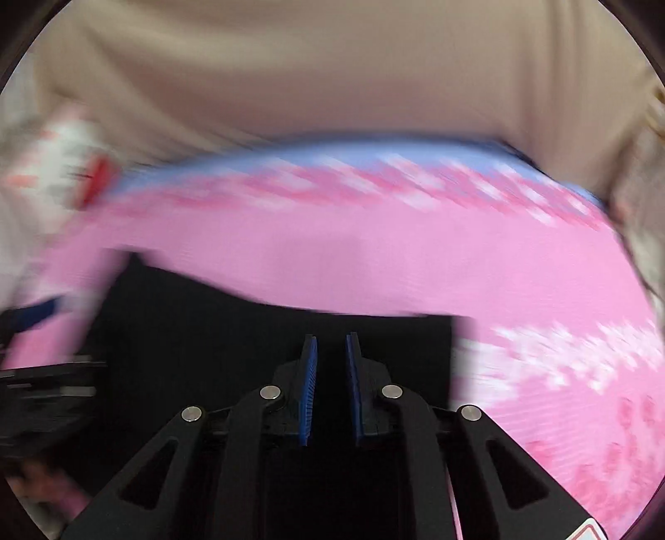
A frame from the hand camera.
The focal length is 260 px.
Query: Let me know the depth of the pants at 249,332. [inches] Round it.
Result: That's 7 inches.
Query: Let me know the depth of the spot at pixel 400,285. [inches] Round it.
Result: That's 7 inches.
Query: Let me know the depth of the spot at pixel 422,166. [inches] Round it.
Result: That's 12 inches.
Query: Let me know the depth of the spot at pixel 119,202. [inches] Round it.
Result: That's 15 inches.
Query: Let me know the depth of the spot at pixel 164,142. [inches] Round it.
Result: That's 17 inches.
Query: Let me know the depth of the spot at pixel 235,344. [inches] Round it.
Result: That's 6 inches.
